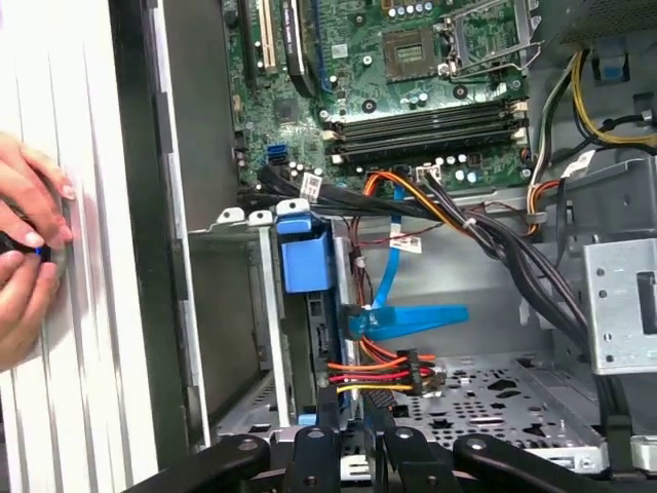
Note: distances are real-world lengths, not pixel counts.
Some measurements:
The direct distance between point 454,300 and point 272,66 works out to 25.4 centimetres.
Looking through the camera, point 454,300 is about 35.3 centimetres away.
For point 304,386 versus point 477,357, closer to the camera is point 304,386.
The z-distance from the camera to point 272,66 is 34.3 centimetres.
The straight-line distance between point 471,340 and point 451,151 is 16.2 centimetres.
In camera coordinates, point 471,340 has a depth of 35.2 centimetres.
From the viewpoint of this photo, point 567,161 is 32.6 centimetres away.
